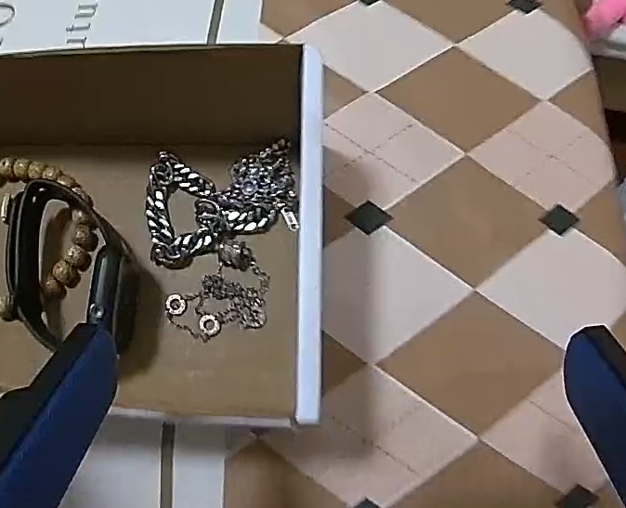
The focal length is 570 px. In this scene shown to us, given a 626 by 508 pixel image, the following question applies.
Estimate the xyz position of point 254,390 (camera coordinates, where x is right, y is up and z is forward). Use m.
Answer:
(-0.022, -0.053, 0.216)

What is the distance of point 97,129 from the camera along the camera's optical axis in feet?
0.757

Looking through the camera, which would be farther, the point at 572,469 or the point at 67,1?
the point at 67,1

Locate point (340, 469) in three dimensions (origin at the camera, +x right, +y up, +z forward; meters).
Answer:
(0.010, -0.083, 0.208)

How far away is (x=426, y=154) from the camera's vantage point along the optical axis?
243mm

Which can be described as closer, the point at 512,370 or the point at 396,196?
the point at 512,370

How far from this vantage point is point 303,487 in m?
0.206

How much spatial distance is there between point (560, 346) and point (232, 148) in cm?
16.1

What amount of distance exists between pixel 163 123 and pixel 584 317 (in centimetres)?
19.3

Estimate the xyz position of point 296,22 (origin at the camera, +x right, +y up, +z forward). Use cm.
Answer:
(-0.9, 11.3, 26.6)

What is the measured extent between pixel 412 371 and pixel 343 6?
0.584 ft

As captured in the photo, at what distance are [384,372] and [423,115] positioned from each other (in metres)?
0.115

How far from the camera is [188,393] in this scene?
21.6 cm

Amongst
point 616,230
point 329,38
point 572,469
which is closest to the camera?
point 572,469

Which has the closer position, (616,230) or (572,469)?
(572,469)

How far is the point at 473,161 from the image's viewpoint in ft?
0.794

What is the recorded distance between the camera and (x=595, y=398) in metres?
0.096

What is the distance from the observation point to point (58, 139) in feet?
0.784

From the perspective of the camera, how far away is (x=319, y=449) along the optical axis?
0.210m

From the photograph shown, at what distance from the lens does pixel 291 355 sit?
0.720 ft

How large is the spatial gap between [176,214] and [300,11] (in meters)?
0.120

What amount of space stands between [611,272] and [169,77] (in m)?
0.198

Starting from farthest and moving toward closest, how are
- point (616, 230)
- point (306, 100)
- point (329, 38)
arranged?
point (329, 38) > point (616, 230) > point (306, 100)
